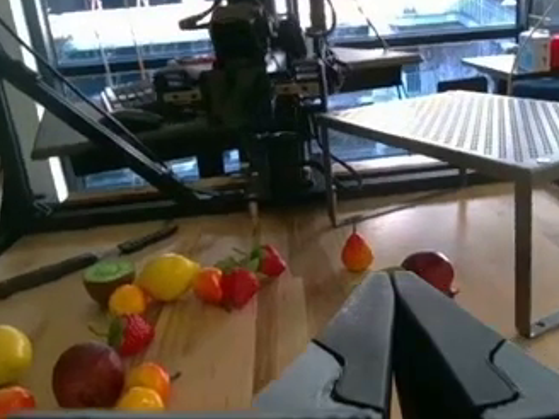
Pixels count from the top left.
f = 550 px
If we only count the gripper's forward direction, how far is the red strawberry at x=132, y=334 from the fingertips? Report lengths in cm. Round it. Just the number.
27

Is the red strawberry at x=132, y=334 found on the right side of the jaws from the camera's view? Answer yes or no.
no

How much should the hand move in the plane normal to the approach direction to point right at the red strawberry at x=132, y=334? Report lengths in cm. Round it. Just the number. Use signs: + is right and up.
-18, -20

